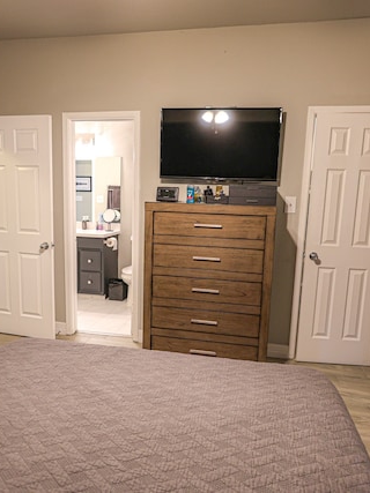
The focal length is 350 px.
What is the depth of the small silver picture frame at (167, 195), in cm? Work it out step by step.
Endpoints: (156, 194), (178, 194)
Physical size ≈ 19.9 cm
Apparent size = 178 - 156 = 22 px
Depth = focal length * physical size / apparent size = 350 * 19.9 / 22 = 316.6 cm
